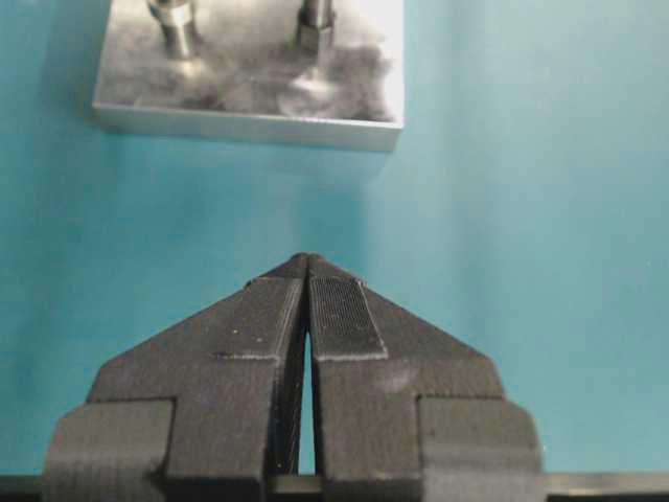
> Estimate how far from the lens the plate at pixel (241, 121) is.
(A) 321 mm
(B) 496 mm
A
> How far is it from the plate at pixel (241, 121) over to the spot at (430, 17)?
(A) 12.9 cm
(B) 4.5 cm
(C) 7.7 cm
A
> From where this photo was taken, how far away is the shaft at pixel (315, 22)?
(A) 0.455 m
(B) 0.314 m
B
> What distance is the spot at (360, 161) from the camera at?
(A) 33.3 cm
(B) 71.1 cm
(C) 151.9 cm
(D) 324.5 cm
A
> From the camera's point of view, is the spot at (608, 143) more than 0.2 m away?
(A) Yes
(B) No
A
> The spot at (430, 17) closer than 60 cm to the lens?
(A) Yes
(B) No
A
